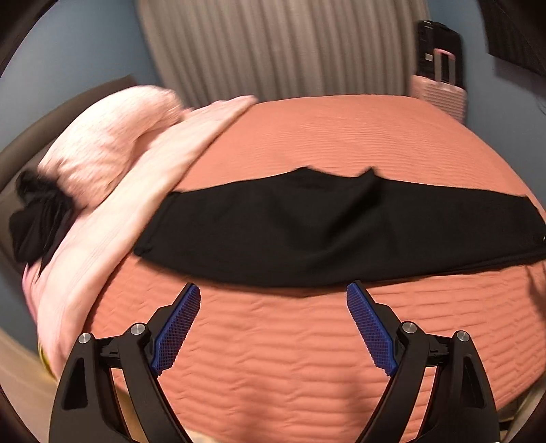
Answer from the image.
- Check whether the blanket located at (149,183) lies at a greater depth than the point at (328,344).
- yes
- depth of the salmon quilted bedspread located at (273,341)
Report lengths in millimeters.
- Close to 202 mm.
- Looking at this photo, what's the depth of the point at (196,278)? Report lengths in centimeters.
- Its depth is about 28.0 cm.
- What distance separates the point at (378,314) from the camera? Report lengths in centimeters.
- It's 7.8 cm away.
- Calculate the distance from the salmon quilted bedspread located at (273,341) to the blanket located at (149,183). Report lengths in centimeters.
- Around 48.0 cm.
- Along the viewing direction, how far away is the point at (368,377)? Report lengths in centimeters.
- 15.3 cm, roughly.
